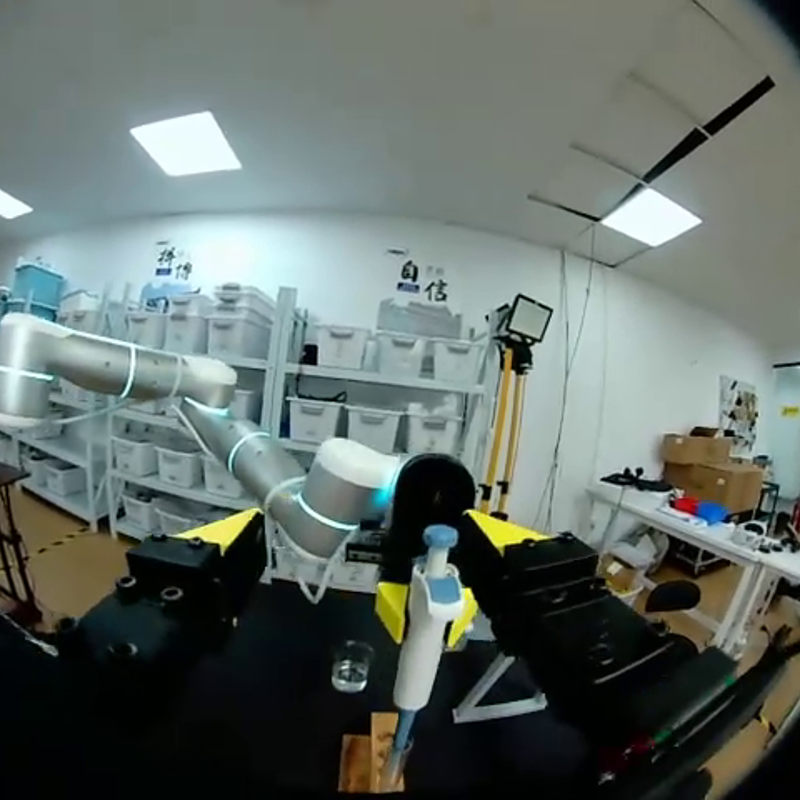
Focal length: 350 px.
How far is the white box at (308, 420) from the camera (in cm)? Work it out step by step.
True span ~ 24.8 cm
Opposite edges: (291, 418), (337, 424)
Span in the image = sqrt((337 - 291)**2 + (424 - 418)**2) = 46 px
Depth = focal length * true span / span in the image = 350 * 24.8 / 46 = 188.7 cm
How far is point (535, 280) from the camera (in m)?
2.443
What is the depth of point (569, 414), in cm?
242.6
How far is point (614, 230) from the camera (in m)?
1.930
